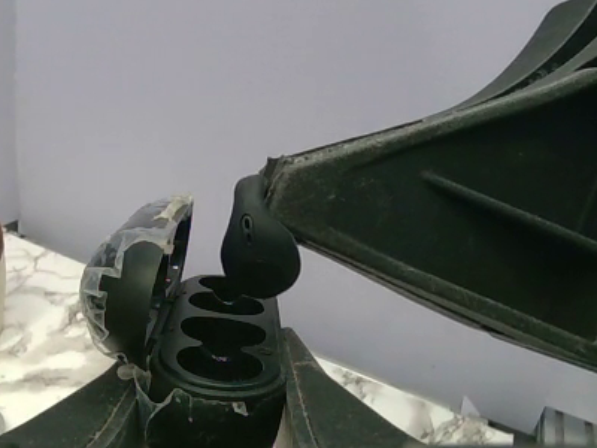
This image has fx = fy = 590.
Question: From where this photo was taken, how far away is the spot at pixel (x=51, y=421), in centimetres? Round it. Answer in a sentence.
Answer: Measured from the camera, the spot at pixel (x=51, y=421) is 8 centimeters away.

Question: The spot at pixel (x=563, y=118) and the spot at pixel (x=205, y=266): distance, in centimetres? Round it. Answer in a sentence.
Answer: distance from the spot at pixel (x=563, y=118) to the spot at pixel (x=205, y=266) is roughly 63 centimeters

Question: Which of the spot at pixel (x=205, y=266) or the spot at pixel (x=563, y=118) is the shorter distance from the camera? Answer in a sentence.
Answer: Depth-wise, of the spot at pixel (x=205, y=266) and the spot at pixel (x=563, y=118), the nearer is the spot at pixel (x=563, y=118).

